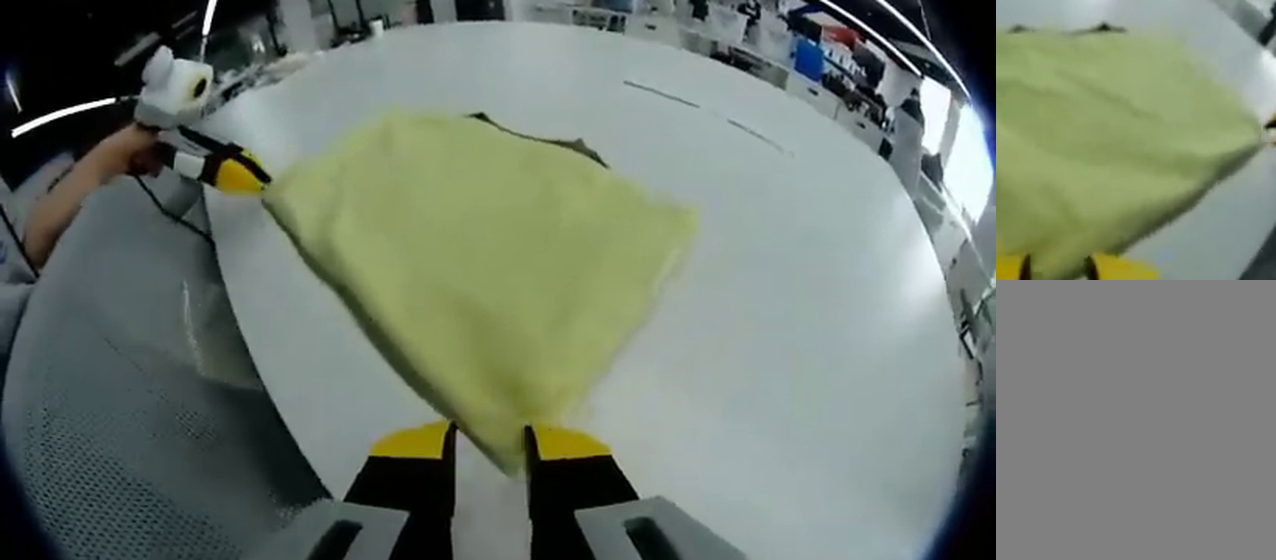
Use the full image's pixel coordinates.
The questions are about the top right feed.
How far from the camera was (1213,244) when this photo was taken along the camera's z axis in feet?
0.682

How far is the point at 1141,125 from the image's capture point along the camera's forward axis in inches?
10.10

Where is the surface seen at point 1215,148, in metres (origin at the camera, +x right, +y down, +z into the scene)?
(0.084, 0.008, 0.292)

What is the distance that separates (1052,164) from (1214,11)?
81.3 centimetres

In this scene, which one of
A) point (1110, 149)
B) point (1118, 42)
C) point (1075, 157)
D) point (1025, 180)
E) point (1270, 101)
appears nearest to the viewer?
point (1025, 180)

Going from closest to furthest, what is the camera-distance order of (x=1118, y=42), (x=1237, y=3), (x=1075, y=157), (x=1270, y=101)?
(x=1075, y=157)
(x=1118, y=42)
(x=1270, y=101)
(x=1237, y=3)

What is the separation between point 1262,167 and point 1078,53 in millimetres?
244

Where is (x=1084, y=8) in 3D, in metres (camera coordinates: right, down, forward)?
(-0.066, -0.190, 0.384)

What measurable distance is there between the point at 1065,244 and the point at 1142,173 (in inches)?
3.40

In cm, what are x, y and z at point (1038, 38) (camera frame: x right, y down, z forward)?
(-9.3, -10.2, 26.2)

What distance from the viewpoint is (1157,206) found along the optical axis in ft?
0.674

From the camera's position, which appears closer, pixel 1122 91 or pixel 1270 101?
pixel 1122 91

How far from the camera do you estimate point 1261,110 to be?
1.435ft

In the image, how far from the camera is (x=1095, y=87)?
256mm

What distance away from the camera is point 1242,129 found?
0.351 meters

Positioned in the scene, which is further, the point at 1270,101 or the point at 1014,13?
the point at 1270,101

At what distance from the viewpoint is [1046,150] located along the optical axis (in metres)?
0.189

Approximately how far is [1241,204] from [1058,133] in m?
0.178

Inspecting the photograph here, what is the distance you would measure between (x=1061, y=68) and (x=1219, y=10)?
82.0 centimetres

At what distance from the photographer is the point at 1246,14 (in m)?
2.098

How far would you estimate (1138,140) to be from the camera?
242 millimetres

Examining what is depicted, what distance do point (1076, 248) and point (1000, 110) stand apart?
0.363 feet

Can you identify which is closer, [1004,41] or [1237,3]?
[1004,41]
